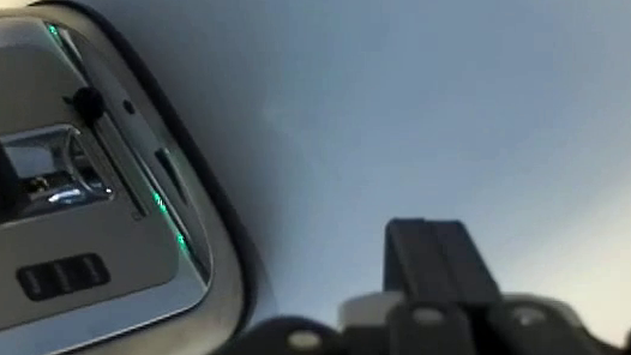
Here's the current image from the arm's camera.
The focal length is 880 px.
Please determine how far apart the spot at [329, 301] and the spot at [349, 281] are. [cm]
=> 1.4 cm.
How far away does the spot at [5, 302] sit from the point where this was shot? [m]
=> 0.272 m.
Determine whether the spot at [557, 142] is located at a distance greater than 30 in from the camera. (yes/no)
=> No.
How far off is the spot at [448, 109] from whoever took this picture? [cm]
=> 34.0 cm.
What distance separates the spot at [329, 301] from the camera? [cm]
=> 37.5 cm.
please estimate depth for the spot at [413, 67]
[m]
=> 0.344 m.
